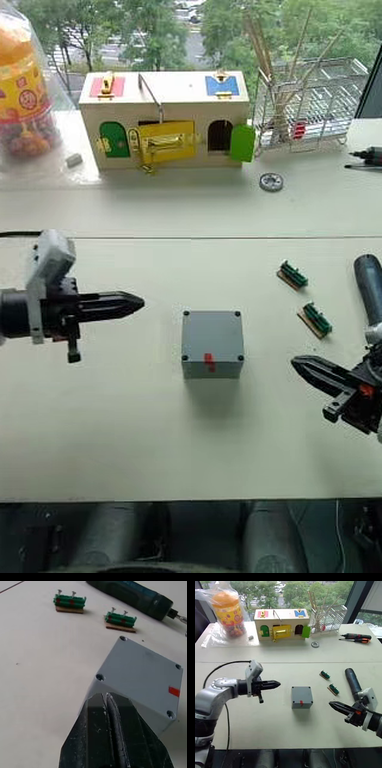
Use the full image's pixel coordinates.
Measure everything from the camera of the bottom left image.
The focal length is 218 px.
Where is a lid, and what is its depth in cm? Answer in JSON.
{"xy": [139, 675], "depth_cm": 19.3}
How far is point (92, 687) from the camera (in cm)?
17.8
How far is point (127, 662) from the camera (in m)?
0.198
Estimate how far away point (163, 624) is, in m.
0.384
